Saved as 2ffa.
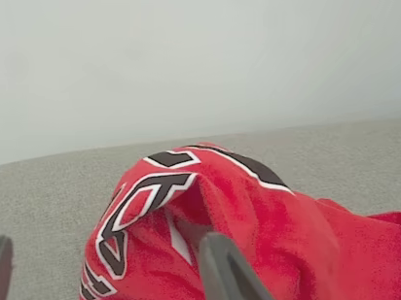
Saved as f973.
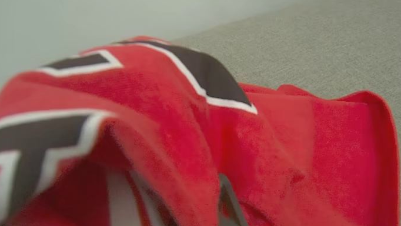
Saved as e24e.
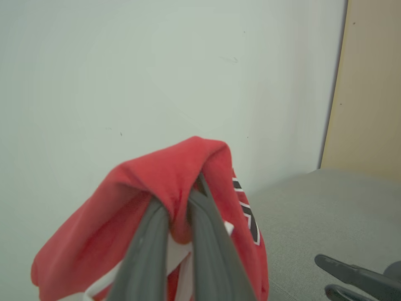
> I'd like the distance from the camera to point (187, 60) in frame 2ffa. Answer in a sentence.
That's 58.2cm.
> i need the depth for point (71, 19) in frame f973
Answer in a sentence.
It's 41.1cm away.
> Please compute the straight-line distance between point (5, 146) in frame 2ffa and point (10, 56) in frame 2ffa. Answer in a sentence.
It's about 11.5cm.
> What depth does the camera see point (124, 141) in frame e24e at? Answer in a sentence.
That's 54.3cm.
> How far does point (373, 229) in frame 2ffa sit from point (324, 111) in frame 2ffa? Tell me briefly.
Around 38.4cm, point to point.
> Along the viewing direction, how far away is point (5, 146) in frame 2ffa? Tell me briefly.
About 57.5cm.
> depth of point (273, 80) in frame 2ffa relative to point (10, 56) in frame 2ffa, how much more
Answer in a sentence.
My estimate is 9.7cm.
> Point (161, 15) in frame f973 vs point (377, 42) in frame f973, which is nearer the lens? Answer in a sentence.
That would be point (377, 42) in frame f973.
